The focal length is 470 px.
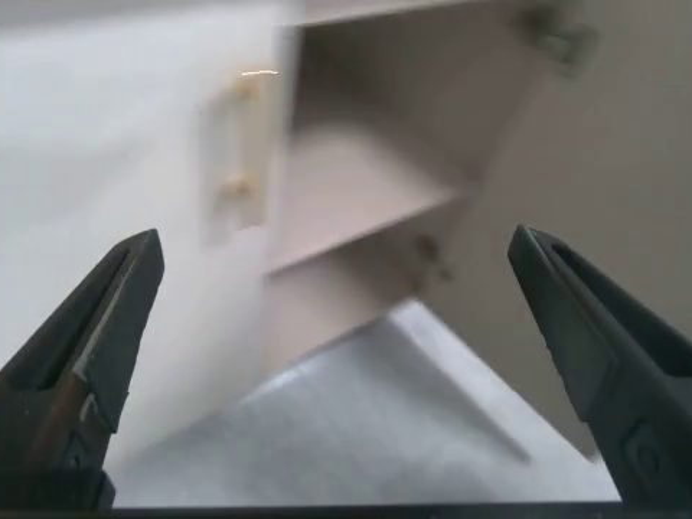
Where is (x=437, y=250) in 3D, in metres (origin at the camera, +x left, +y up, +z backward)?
(-0.169, 0.018, -0.898)

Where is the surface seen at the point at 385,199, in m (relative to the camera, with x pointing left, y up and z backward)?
(-0.058, 0.089, -0.710)

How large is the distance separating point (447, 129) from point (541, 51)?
200 millimetres

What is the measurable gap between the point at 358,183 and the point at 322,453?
19.98 inches

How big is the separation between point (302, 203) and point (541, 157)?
33.1 centimetres

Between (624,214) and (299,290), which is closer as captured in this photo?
(624,214)

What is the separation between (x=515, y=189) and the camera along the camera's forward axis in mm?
714

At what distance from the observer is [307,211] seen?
2.172 feet

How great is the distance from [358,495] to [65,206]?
29.88 inches

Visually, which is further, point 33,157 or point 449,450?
point 449,450

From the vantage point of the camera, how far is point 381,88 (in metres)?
0.862

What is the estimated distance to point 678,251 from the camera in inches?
23.23

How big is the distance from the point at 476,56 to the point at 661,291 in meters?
0.397

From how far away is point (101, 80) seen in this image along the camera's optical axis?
0.736 feet

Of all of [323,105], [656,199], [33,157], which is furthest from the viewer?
[323,105]

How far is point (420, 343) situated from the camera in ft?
3.610

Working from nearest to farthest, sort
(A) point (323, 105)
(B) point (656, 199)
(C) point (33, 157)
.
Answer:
1. (C) point (33, 157)
2. (B) point (656, 199)
3. (A) point (323, 105)

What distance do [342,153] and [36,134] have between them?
1.892 feet

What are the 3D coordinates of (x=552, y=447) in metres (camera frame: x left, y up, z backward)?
(-0.425, -0.389, -1.001)

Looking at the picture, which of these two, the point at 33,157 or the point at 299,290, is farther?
the point at 299,290

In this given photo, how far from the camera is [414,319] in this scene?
1140mm

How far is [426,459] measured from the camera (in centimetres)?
92.4

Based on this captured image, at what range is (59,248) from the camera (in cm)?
27.5
